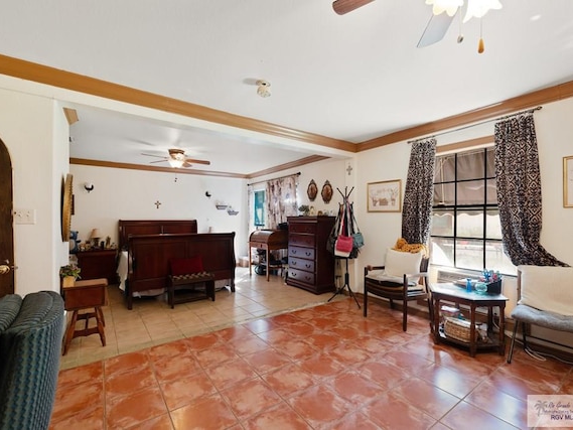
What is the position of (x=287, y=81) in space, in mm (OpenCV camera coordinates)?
(7, -1214, 2514)

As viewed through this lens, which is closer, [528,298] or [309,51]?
[309,51]

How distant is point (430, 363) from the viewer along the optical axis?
98.4 inches

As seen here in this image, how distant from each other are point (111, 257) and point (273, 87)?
4.74 metres

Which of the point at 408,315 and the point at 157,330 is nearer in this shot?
the point at 157,330

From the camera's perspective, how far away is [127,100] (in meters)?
2.59

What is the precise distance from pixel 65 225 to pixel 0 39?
150 centimetres

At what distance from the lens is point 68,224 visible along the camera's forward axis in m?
2.64

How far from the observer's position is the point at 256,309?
151 inches

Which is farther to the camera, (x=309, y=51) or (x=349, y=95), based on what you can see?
(x=349, y=95)

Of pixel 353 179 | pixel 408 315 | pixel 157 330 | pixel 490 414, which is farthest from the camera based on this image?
pixel 353 179

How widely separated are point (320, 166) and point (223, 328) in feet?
11.3

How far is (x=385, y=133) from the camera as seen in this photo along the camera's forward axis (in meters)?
4.09

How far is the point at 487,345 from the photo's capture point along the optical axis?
269 cm

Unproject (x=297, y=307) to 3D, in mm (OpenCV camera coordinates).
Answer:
(154, 1309, 3927)

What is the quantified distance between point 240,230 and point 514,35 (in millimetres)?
6697

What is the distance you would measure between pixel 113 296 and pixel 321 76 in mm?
4600

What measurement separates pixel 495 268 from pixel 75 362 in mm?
4378

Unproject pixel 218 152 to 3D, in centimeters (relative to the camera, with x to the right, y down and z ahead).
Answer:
(-128, -117, 515)

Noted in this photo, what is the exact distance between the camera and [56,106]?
7.56 feet

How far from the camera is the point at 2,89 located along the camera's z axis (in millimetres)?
2088

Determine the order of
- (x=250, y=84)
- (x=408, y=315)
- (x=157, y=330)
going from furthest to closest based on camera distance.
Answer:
(x=408, y=315) > (x=157, y=330) > (x=250, y=84)

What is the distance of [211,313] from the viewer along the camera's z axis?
12.0ft
